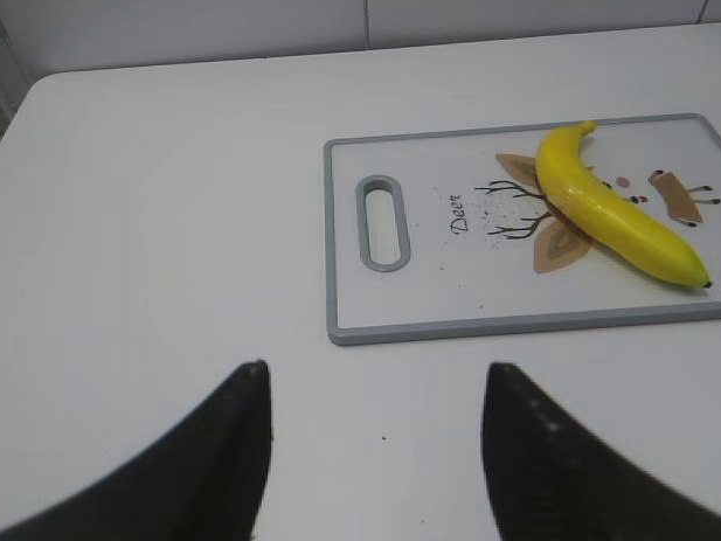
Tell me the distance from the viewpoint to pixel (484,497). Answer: Approximately 34.0 cm.
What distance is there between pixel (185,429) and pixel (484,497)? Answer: 28.9 cm
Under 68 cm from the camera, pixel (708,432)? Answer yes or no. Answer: yes
